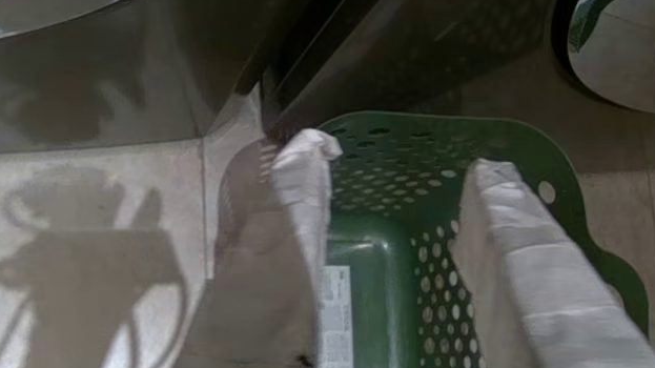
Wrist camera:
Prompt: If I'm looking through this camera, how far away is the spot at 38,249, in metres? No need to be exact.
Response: 0.73 m.

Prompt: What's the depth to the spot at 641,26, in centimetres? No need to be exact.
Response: 51 cm.

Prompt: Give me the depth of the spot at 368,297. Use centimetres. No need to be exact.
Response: 83 cm.

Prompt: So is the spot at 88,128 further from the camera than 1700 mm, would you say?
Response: No.

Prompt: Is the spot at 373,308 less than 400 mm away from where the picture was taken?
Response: No.

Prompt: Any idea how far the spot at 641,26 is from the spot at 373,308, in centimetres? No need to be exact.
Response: 46 cm.

